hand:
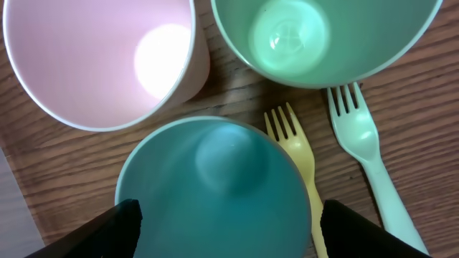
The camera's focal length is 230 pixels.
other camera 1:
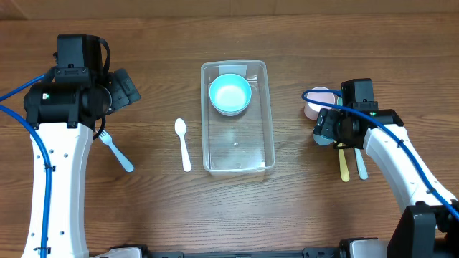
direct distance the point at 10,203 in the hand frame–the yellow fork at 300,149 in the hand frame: 240 mm
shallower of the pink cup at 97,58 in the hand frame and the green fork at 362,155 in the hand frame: The pink cup
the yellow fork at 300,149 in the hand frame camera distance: 161 mm
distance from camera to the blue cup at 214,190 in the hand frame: 162 mm
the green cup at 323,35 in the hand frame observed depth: 155 mm
